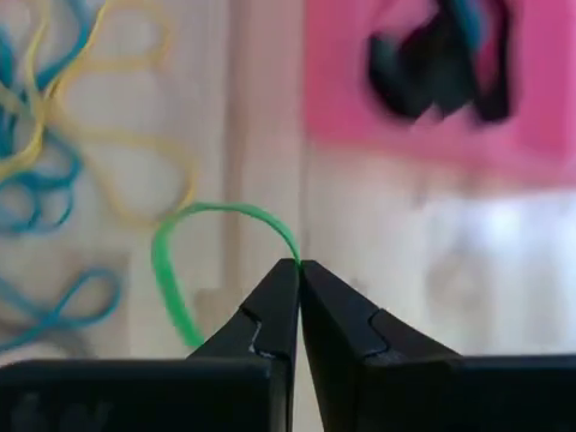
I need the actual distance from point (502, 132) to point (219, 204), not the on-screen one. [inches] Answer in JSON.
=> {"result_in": 8.2}
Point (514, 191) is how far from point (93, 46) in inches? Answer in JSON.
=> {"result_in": 11.0}
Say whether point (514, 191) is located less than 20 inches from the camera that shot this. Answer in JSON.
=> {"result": true}
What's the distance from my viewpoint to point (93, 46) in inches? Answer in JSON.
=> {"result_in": 6.8}
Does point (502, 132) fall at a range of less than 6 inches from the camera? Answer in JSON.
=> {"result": false}
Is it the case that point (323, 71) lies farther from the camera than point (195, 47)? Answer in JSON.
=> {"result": true}
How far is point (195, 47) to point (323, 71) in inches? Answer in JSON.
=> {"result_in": 2.8}
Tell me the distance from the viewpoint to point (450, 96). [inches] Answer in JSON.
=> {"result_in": 8.7}
